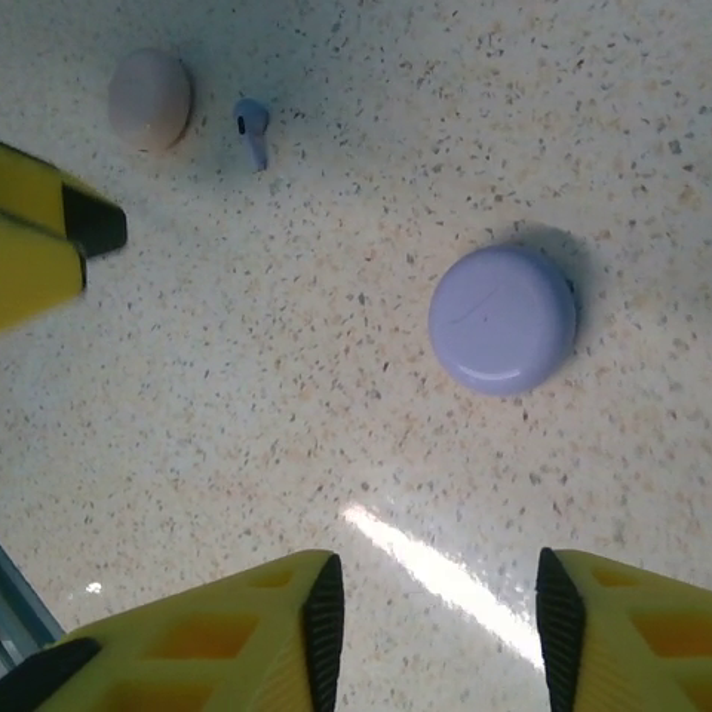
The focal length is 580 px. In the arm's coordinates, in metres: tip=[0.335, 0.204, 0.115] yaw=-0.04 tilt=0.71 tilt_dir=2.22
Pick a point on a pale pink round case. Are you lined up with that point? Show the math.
Pale pink round case: pixel (149, 98)
Going straight down, the gripper lands at: (597, 489)
Offset right in the picture ≈ -0.204 m
Offset up in the picture ≈ 0.175 m
Picture right, in the arm's axes = (cos(yaw), sin(yaw)) = (cos(-0.04), sin(-0.04)) = (0.999, -0.040)
Picture up, in the arm's axes = (-sin(yaw), cos(yaw)) = (0.040, 0.999)
Move = offset right × picture right + offset up × picture up = -0.204 × (0.999, -0.040) + 0.175 × (0.040, 0.999) = (-0.197, 0.183) m
Target = tip + move = (0.335, 0.204) + (-0.197, 0.183) = (0.138, 0.387) m
Length of the move = √((-0.197)² + 0.183²) = 0.269 m
Lined up (within 0.02 m)? 0.269 ≥ 0.02, so no
